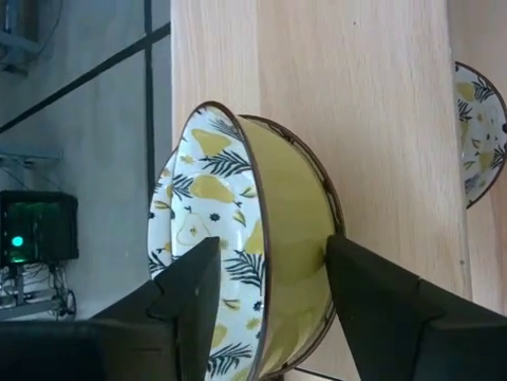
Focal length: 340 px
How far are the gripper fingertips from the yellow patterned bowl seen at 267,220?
1.5 cm
